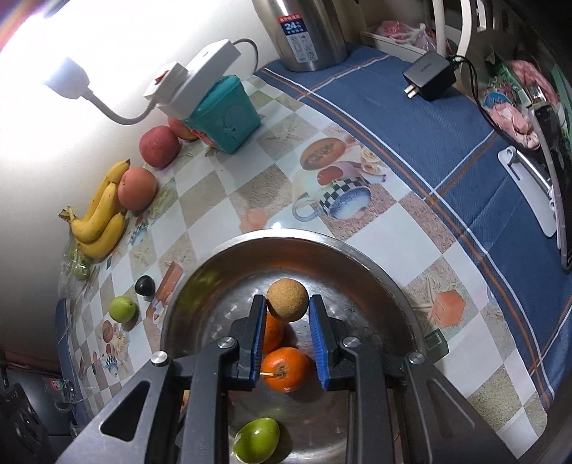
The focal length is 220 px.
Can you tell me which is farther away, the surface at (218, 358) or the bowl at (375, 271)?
The bowl at (375, 271), I'd say.
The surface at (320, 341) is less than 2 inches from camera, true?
nope
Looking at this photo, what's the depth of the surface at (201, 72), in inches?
About 6.7 inches.
